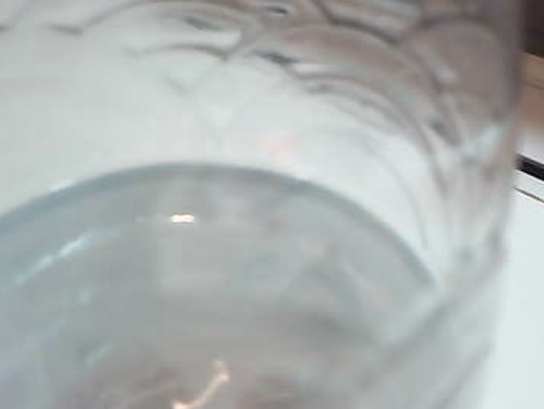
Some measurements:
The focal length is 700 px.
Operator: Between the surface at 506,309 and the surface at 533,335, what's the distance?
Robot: 15 mm
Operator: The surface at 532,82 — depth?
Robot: 430 mm
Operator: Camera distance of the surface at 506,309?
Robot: 261 mm
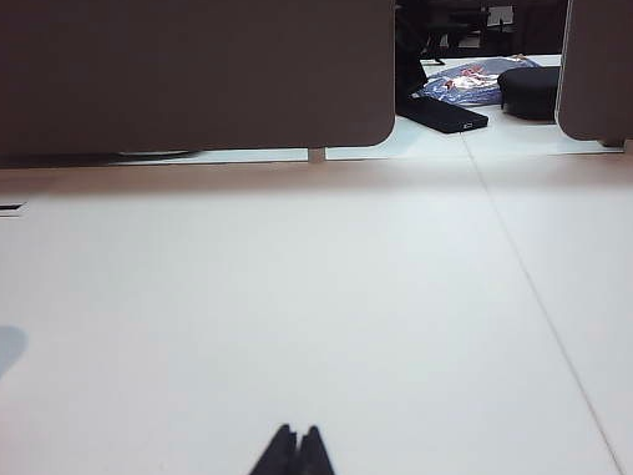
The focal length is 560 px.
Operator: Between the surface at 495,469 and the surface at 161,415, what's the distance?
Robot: 191 mm
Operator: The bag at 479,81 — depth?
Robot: 978 mm
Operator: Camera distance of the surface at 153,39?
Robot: 660 mm
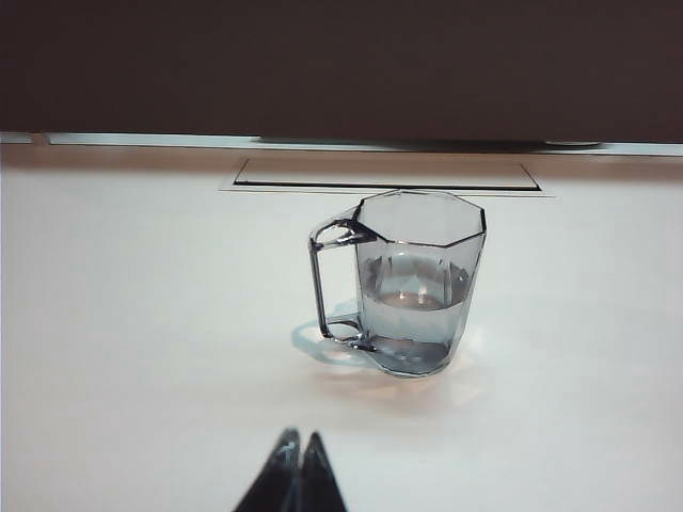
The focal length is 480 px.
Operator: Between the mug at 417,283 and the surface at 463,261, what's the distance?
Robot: 28 mm
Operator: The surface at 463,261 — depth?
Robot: 272 mm
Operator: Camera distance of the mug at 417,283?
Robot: 276 mm
